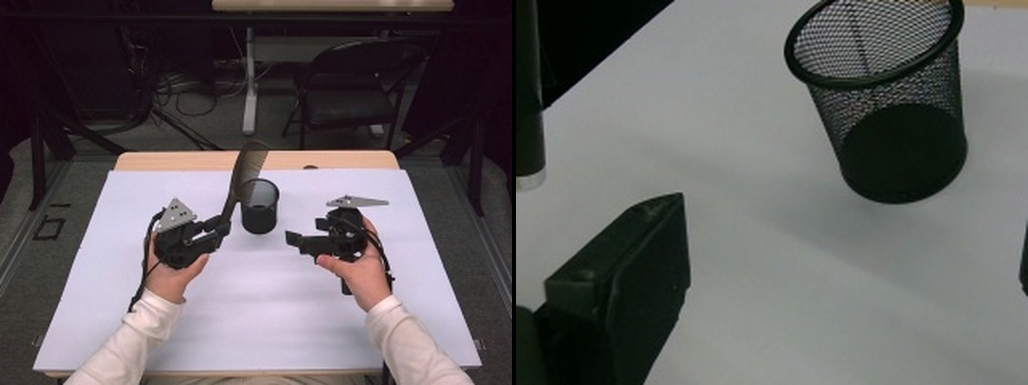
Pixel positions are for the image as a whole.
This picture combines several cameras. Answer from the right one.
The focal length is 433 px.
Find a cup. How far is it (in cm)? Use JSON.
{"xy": [887, 92], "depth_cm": 19.5}
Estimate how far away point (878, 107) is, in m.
0.20
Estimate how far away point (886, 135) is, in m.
0.22
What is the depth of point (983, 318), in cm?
20.8
